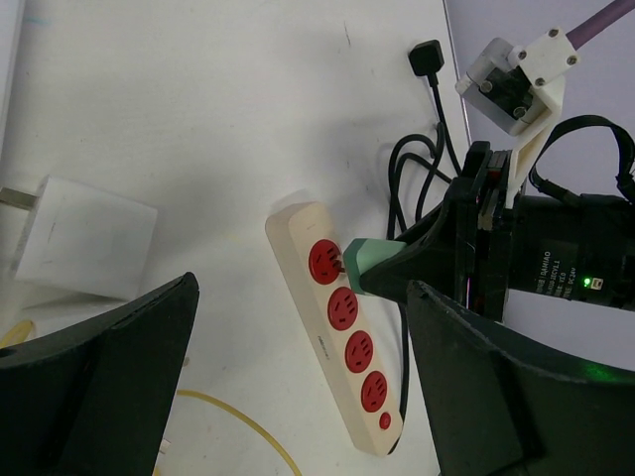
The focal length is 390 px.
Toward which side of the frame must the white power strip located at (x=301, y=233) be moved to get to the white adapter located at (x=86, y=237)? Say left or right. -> left
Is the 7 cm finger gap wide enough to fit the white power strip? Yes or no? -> yes
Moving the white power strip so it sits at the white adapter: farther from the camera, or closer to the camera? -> closer
